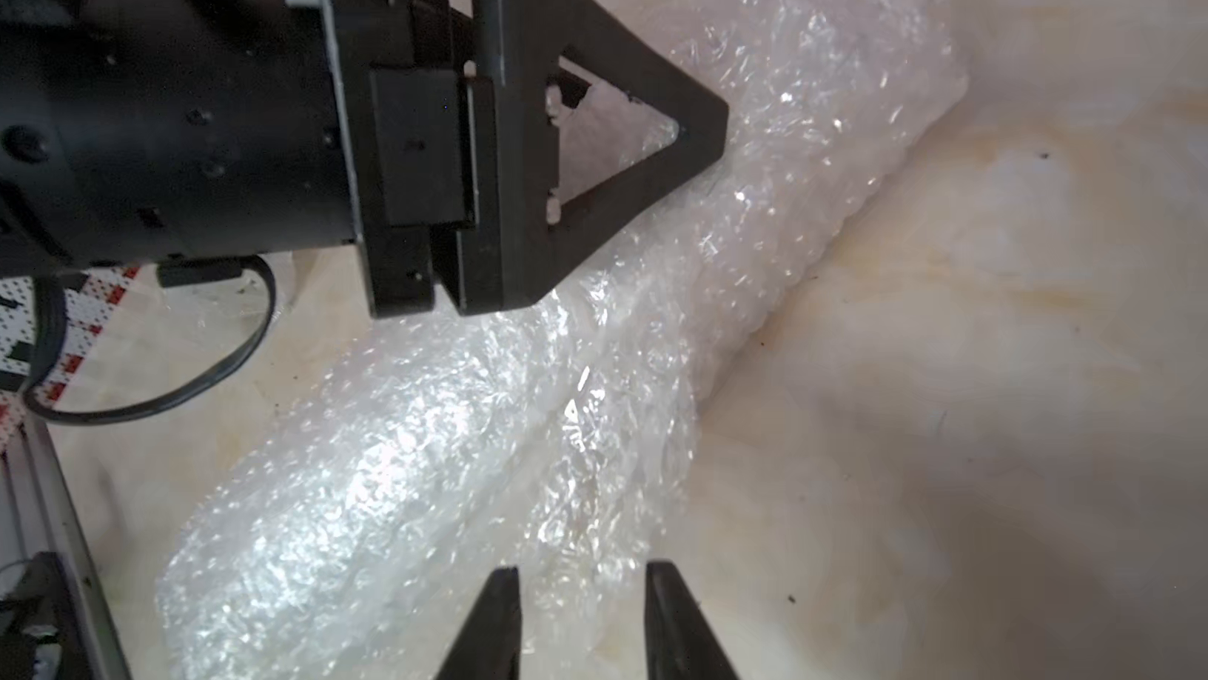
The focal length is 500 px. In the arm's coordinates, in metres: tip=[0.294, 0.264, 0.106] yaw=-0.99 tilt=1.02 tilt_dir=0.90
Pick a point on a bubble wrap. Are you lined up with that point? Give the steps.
Bubble wrap: pixel (490, 441)
Spot straight below the gripper: (704, 608)
Error right in the image ≈ -0.041 m
Error up in the image ≈ 0.040 m
Image right, in the arm's axes = (cos(yaw), sin(yaw)) = (cos(-0.99), sin(-0.99)) = (0.549, -0.836)
Image up, in the arm's axes = (-sin(yaw), cos(yaw)) = (0.836, 0.549)
Move = error right · image right + error up · image up = -0.041 · (0.549, -0.836) + 0.040 · (0.836, 0.549) = (0.011, 0.056) m
New position = tip + move = (0.294, 0.264) + (0.011, 0.056) = (0.305, 0.320) m
Length of the move = √(0.011² + 0.056²) = 0.057 m
Lined up (within 0.02 m)? 0.057 ≥ 0.02, so no
